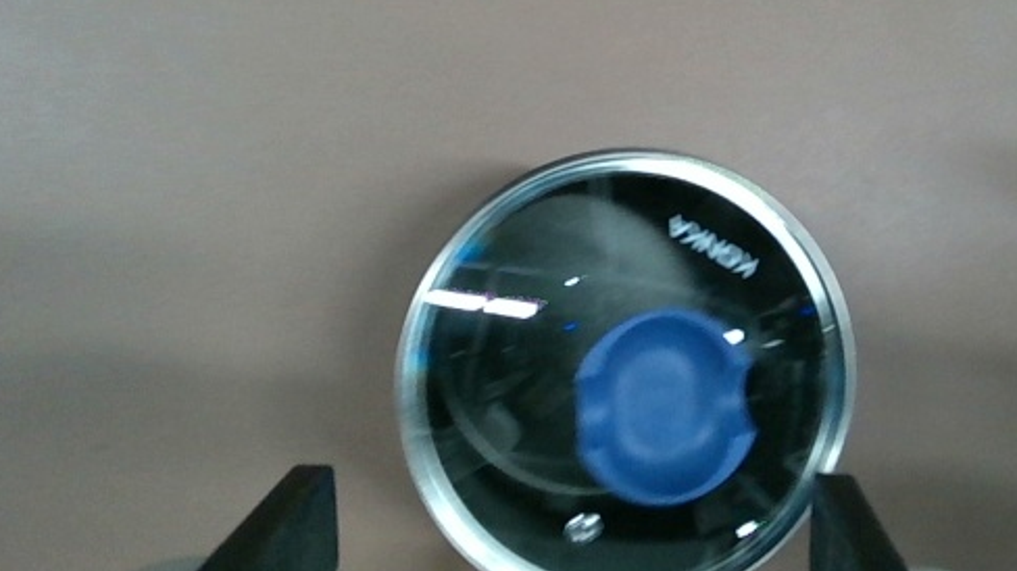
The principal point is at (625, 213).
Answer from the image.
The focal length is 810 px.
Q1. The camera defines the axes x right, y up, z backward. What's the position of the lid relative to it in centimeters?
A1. (0.0, -6.3, -25.5)

